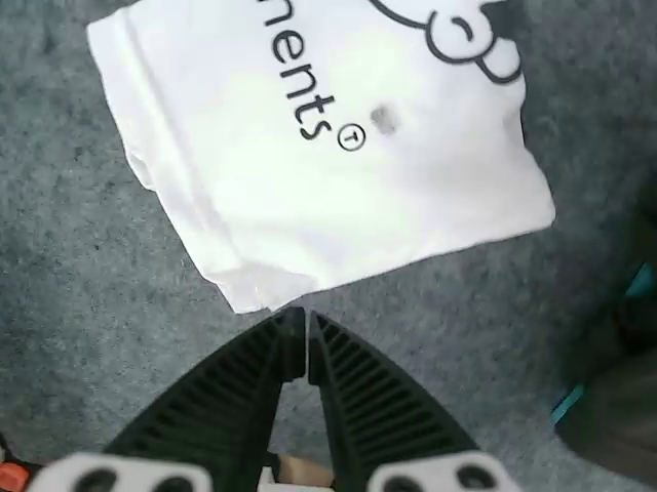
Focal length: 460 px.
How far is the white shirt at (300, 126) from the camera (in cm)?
21.2
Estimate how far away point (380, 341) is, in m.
0.256
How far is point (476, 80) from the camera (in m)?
0.208
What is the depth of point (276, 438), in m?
0.275
